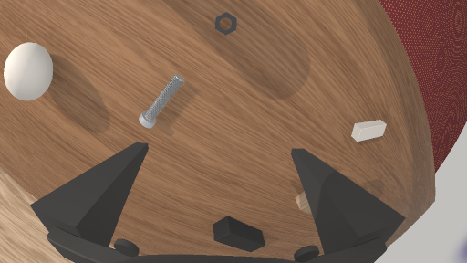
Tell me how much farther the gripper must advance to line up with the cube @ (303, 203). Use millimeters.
115 millimeters.
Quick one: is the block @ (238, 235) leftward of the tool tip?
No.
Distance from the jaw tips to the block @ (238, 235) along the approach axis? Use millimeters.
96 millimeters.
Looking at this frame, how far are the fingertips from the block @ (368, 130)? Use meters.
0.25 meters.
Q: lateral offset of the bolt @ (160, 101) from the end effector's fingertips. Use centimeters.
6 centimeters left.
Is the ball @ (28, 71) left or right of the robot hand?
Left.
